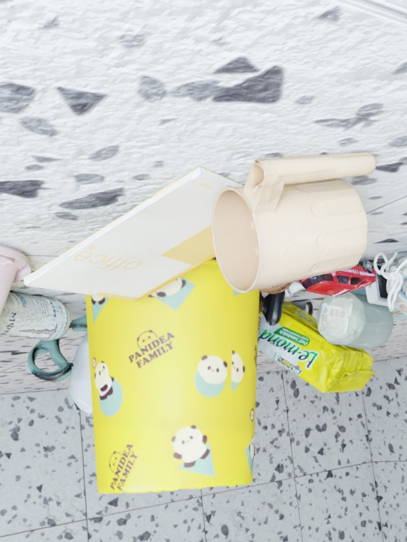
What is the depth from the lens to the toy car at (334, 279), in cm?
91.1
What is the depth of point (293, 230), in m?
0.51
